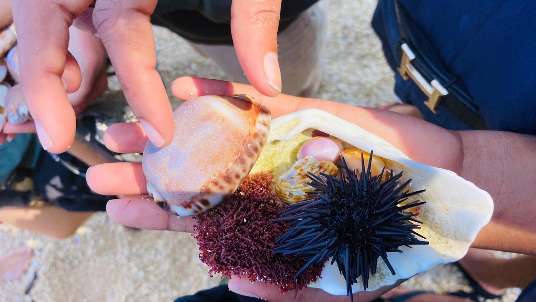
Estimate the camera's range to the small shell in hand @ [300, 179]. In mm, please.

205 mm

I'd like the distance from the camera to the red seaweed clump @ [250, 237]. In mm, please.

202 mm

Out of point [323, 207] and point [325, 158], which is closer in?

point [323, 207]

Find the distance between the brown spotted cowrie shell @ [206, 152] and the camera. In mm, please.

202 mm

